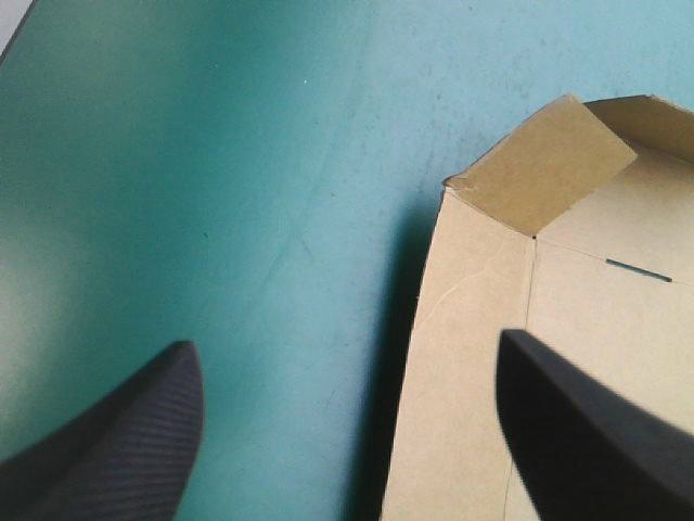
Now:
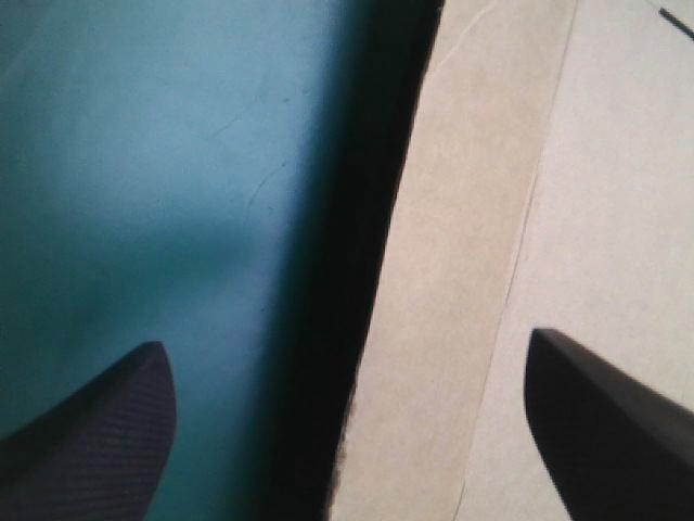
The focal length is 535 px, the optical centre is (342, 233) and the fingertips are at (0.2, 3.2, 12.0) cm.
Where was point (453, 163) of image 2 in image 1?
[441, 376]
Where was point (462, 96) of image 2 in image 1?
[440, 337]
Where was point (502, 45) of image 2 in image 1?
[468, 305]
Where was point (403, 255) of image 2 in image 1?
[409, 432]
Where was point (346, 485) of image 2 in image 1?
out of view
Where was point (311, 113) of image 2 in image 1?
[360, 351]
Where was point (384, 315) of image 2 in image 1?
[398, 469]
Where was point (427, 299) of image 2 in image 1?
[432, 461]
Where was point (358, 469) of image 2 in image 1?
out of view
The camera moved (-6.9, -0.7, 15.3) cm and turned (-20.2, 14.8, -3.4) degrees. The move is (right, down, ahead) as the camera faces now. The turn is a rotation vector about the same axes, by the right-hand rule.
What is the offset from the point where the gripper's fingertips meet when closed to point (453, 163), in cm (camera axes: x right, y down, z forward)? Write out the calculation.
In image 1: (441, 376)
Lens distortion: small
Without the rotation = (441, 376) rotated by (20.2, -14.8, 3.4) degrees = (297, 184)
Disparity in x = 297 − 453 = -156 px
Pixels from centre = 297 − 342 = -45 px
Depth = (focal length × move right − pixels from centre × move ahead) / disparity = (535 × (-6.9) − (-45) × 15.3) / (-156) = (-3691.5 − (-688.5)) / (-156) = -3003 / (-156) = 19.2 cm
Right of the camera = (x − centre x) × depth / focal length = (453 − 342) × 19.2 / 535 = 4.0 cm
Down from the camera = (y − centre y) × depth / focal length = (163 − 233) × 19.2 / 535 = -2.5 cm
Offset = (right, down, depth) − fingertips = (4.0, -2.5, 19.2) − (0.2, 3.2, 12.0) = (3.8, -5.7, 7.2) cm
Between the fingers? no
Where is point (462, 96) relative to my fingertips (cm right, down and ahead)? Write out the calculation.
In image 1: (440, 337)
Lens distortion: small
Without the rotation = (440, 337) rotated by (20.2, -14.8, 3.4) degrees = (299, 147)
Disparity in x = 299 − 462 = -163 px
Pixels from centre = 299 − 342 = -43 px
Depth = (focal length × move right − pixels from centre × move ahead) / disparity = (535 × (-6.9) − (-43) × 15.3) / (-163) = (-3691.5 − (-657.9)) / (-163) = -3033.6 / (-163) = 18.6 cm
Right of the camera = (x − centre x) × depth / focal length = (462 − 342) × 18.6 / 535 = 4.2 cm
Down from the camera = (y − centre y) × depth / focal length = (96 − 233) × 18.6 / 535 = -4.8 cm
Offset = (right, down, depth) − fingertips = (4.2, -4.8, 18.6) − (0.2, 3.2, 12.0) = (4.0, -8.0, 6.6) cm
Between the fingers? no
